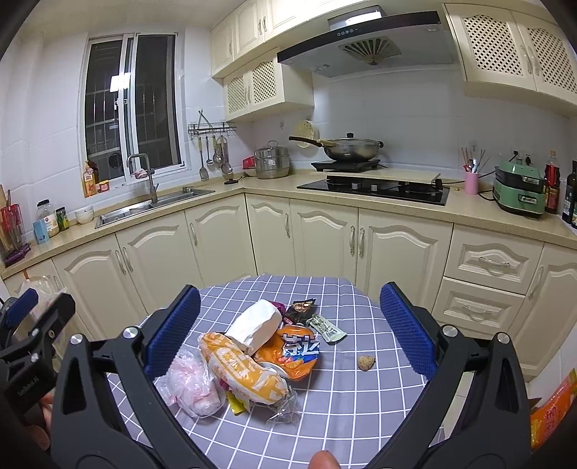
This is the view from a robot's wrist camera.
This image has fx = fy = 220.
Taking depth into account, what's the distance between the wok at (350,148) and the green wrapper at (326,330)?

around 982 mm

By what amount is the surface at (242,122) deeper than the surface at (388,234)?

around 1123 mm

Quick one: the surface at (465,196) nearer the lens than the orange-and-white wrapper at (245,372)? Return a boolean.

false

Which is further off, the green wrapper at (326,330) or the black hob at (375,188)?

the black hob

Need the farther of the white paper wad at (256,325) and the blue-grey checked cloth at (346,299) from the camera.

the blue-grey checked cloth

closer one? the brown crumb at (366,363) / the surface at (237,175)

the brown crumb at (366,363)

